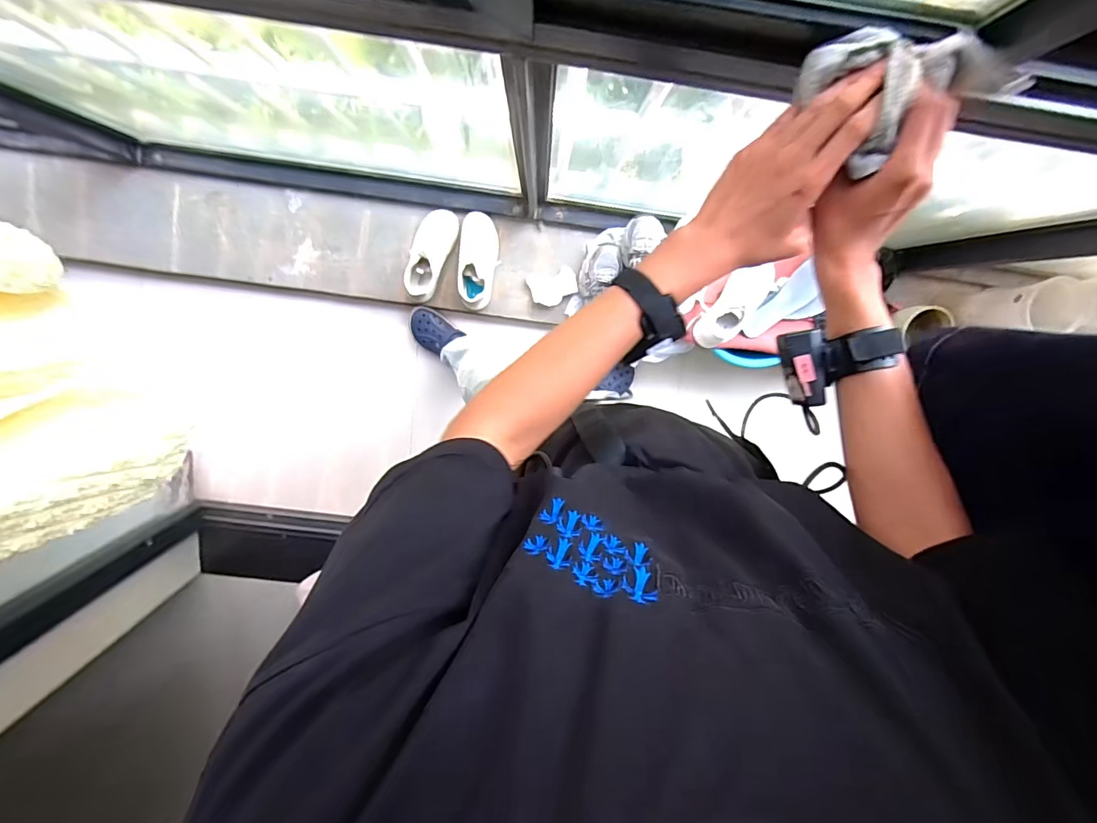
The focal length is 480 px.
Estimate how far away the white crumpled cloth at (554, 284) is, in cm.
136.2
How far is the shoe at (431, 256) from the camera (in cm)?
130.8
